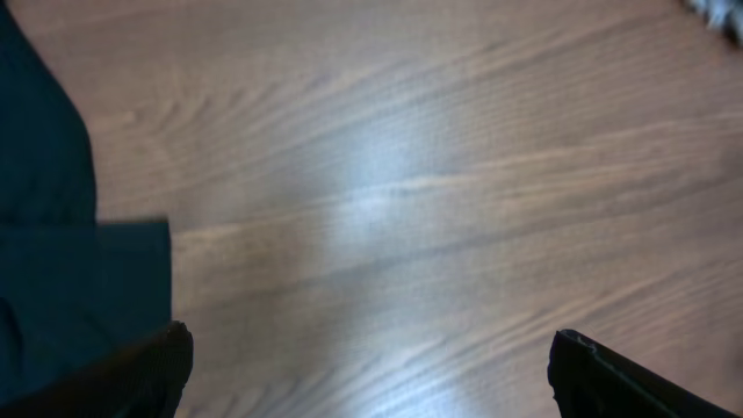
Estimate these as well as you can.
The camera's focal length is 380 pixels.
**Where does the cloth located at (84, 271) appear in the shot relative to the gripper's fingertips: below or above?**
above

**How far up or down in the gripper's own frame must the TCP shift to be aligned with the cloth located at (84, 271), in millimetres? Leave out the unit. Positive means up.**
-124

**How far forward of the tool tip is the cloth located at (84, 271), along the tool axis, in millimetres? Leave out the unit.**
205

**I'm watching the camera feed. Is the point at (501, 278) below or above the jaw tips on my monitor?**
above

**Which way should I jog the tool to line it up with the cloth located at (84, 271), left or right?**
left

